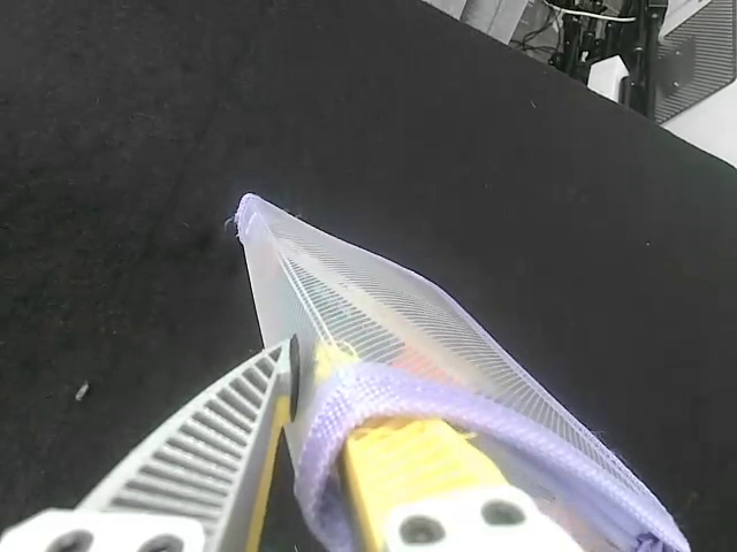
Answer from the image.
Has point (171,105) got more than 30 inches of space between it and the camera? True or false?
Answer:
False.
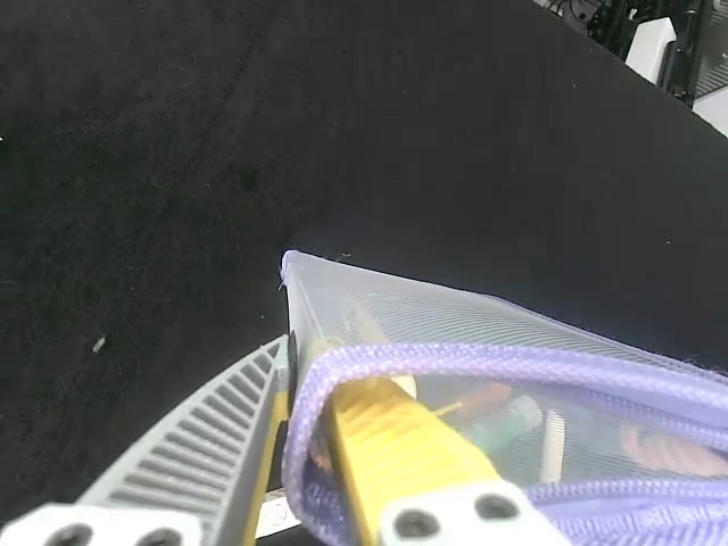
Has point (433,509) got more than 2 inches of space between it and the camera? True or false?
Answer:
True.
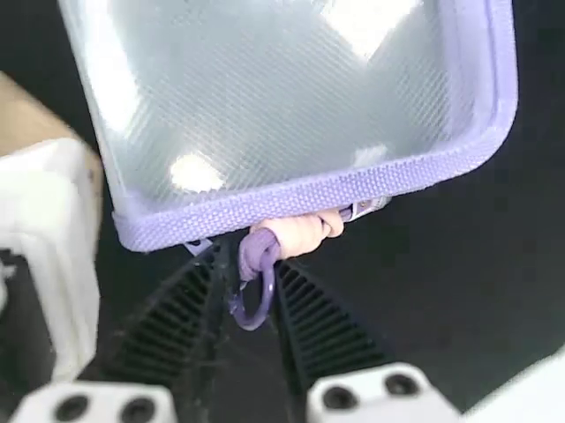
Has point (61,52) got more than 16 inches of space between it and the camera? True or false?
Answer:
False.
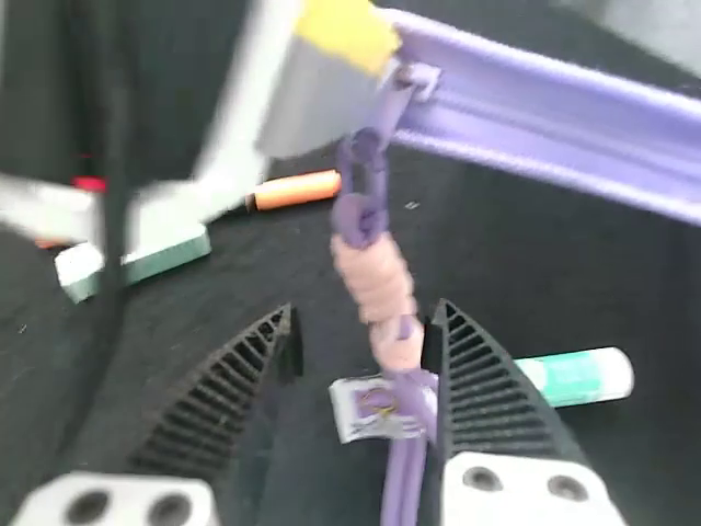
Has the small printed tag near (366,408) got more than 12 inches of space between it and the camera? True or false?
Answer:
False.
